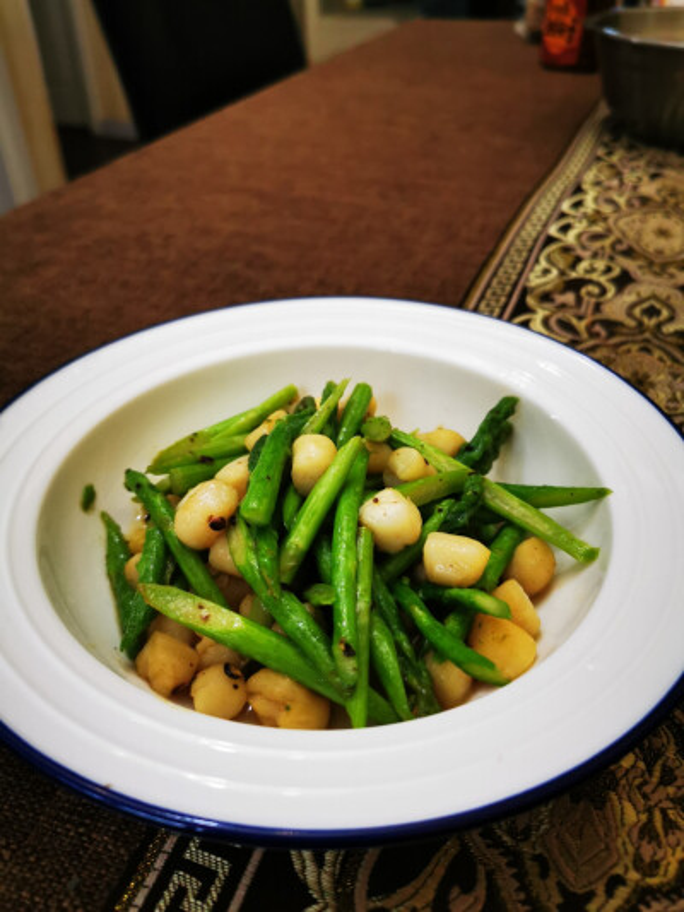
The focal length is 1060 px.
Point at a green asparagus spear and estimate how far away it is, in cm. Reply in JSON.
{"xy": [347, 568], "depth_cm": 27.8}
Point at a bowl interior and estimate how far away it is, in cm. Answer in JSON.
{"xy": [310, 372], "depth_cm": 36.0}
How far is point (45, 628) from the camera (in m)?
0.259
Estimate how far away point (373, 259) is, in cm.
44.4
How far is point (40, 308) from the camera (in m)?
0.415
